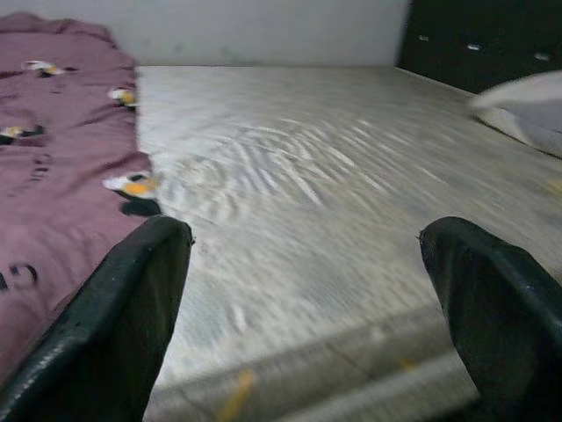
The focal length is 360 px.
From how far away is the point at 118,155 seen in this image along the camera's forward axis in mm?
635

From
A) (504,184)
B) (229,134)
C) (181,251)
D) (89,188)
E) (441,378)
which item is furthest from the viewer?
(229,134)

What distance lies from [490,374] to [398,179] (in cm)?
66.7

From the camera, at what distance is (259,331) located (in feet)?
1.23

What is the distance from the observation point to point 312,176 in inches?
27.21

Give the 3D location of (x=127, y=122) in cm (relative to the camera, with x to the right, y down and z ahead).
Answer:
(-34.1, -18.7, 79.9)

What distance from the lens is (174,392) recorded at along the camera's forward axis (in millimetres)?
313

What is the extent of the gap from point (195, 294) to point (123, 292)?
37.0 cm

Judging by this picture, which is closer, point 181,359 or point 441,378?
point 181,359

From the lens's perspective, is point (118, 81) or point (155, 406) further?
point (118, 81)

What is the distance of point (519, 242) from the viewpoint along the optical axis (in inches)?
21.76

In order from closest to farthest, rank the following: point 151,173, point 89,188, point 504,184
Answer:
point 89,188, point 151,173, point 504,184

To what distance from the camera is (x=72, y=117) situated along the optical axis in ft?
2.56

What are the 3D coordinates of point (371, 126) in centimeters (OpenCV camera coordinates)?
(25.0, -21.9, 97.7)

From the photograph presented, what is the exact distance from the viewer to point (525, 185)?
0.74 m

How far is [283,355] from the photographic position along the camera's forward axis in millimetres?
354

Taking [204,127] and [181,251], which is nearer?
[181,251]

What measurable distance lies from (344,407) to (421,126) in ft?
2.77

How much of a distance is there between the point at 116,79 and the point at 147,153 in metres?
0.47

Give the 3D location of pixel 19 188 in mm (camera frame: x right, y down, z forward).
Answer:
(-387, -26, 531)

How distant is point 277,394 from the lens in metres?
0.34

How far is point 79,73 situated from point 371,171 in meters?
0.91

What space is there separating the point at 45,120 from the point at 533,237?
94.2cm
